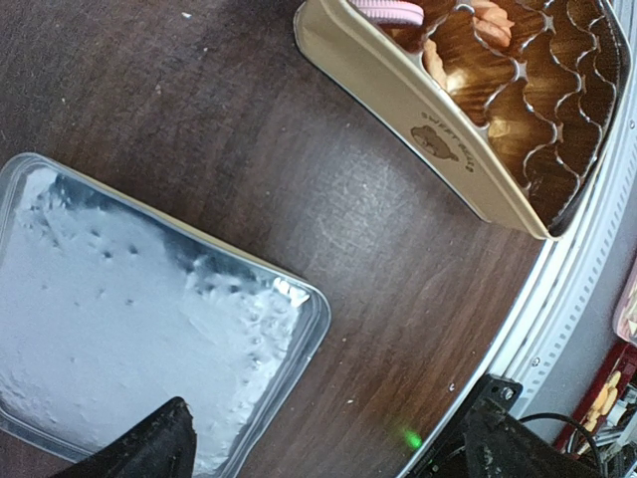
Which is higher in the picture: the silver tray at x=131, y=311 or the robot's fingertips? the silver tray at x=131, y=311
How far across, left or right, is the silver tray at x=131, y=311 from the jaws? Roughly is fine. 4 in left
